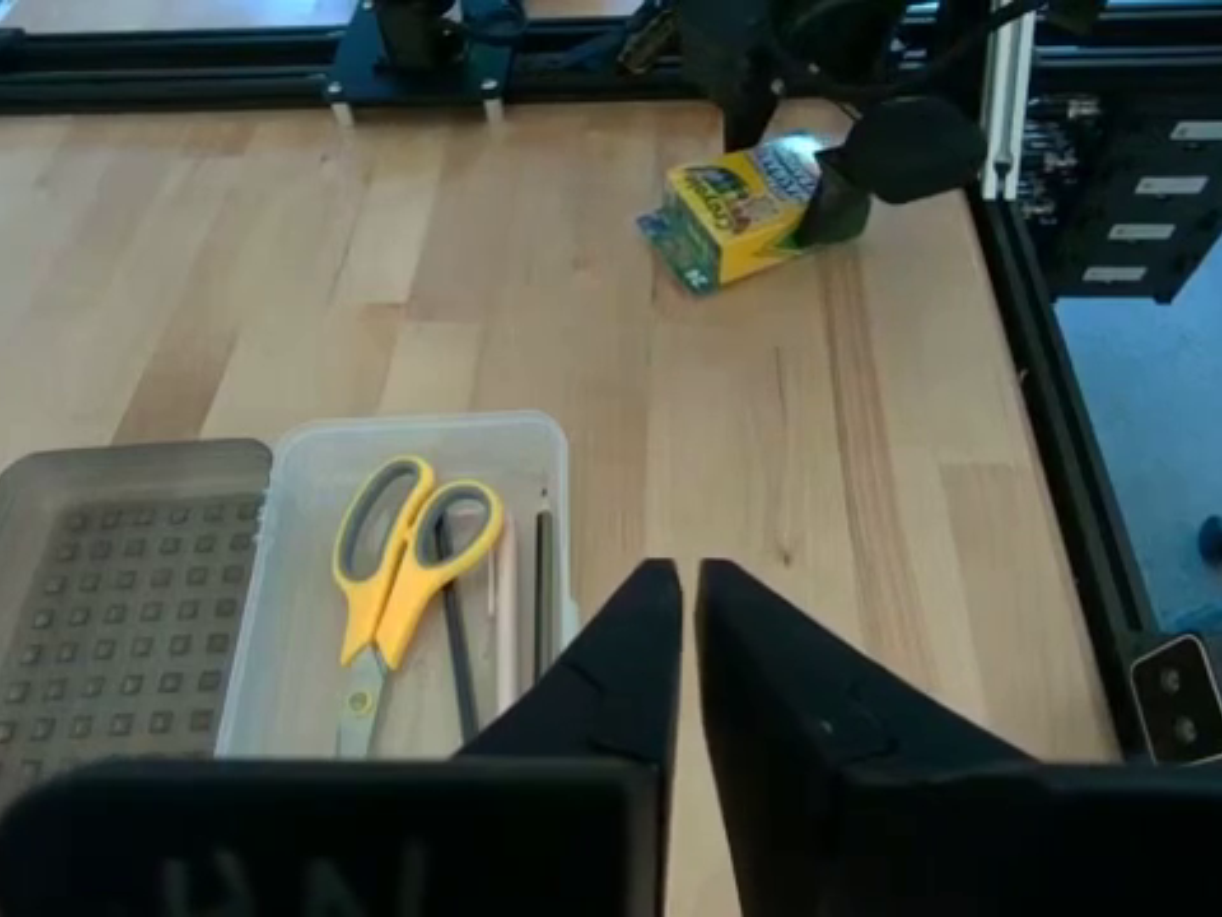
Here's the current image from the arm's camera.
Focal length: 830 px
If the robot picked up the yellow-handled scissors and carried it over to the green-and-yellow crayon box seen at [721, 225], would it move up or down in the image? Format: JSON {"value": "up"}
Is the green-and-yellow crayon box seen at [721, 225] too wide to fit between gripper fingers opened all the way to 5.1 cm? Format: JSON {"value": true}
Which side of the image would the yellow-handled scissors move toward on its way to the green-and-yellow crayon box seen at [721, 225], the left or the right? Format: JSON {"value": "right"}
